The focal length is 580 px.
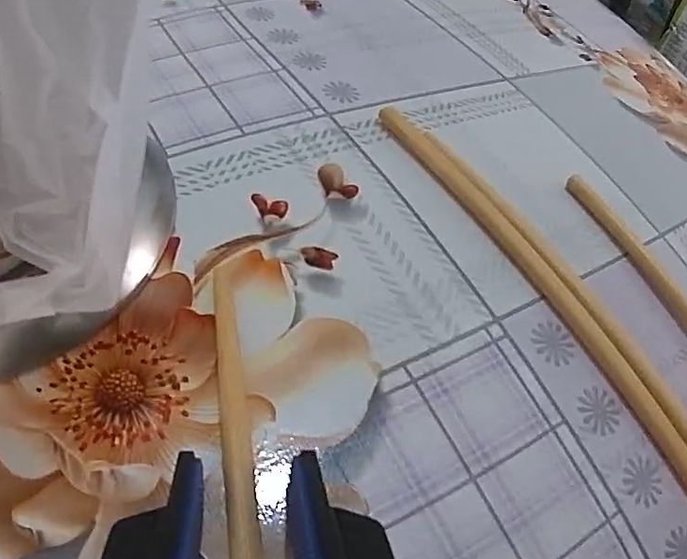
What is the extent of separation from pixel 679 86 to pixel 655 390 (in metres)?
0.229

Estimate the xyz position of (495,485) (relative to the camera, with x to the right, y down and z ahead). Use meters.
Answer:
(0.039, 0.049, 0.132)

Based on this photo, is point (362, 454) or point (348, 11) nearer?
point (362, 454)

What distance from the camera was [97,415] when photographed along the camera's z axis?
0.127 meters

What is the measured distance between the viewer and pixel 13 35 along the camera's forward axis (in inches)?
2.72

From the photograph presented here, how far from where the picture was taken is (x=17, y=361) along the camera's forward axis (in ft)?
0.419

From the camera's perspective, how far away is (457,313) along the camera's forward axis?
0.162 meters

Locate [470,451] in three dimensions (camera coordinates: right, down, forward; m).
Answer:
(0.033, 0.042, 0.137)

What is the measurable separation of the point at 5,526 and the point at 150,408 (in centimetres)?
4.6

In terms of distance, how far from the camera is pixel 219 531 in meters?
0.116

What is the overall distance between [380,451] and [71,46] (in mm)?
109

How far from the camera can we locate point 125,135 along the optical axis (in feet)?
0.310

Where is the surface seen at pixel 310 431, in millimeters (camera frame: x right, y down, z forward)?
(-7, 36, 134)

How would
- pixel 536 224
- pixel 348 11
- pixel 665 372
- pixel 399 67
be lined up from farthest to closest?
pixel 348 11 → pixel 399 67 → pixel 536 224 → pixel 665 372

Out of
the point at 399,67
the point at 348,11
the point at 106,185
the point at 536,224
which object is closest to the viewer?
the point at 106,185

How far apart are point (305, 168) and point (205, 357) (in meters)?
0.077

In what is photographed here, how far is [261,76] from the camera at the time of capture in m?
0.220

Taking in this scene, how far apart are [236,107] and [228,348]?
0.103 m

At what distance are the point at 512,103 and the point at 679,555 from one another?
0.607 ft

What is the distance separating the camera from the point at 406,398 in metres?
0.143

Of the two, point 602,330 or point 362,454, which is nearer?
point 362,454

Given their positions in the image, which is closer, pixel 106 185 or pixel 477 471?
pixel 106 185

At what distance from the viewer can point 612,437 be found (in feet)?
0.477
